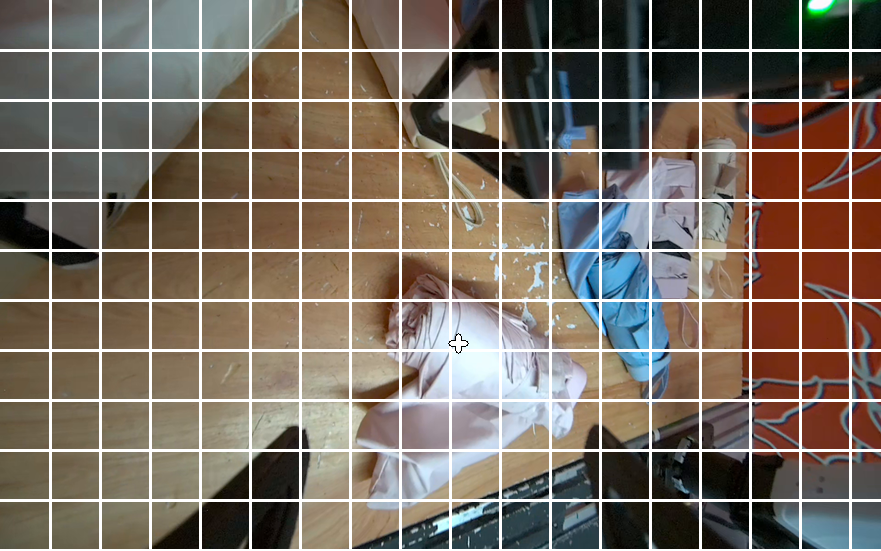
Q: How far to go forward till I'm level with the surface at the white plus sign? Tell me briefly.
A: 9.6 cm more.
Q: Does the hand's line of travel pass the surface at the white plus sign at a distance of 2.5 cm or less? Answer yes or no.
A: No
